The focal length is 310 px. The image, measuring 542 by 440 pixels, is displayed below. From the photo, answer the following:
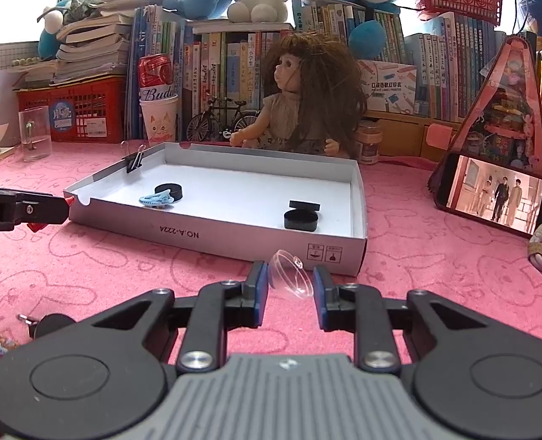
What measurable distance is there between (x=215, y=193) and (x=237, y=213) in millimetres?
60

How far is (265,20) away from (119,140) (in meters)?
0.405

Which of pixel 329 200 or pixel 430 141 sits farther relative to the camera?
pixel 430 141

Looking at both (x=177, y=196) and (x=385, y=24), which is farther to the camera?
(x=385, y=24)

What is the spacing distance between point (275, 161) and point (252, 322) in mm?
373

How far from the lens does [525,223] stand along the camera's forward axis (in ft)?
0.976

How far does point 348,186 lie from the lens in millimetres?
421

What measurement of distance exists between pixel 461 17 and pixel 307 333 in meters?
0.651

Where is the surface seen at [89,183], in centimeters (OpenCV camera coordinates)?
(-21.2, -3.8, 32.0)

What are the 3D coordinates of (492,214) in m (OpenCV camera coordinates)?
(0.278, -0.001, 0.325)

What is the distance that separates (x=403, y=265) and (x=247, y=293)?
202 millimetres

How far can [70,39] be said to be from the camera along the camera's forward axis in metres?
0.528

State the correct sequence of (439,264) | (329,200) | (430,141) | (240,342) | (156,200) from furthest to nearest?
(430,141), (329,200), (156,200), (439,264), (240,342)

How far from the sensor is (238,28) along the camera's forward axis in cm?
54.4

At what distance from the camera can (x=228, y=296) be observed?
0.097 metres

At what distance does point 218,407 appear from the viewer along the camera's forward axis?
0.152 ft

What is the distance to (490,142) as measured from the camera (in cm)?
34.0

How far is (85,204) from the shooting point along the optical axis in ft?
0.902

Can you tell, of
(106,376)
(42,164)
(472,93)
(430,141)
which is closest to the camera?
(106,376)

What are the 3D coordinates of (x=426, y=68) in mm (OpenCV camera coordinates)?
(297, -288, 500)

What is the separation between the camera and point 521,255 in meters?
0.258

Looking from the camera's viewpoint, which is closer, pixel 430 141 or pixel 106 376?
pixel 106 376

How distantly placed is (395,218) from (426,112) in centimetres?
31.5
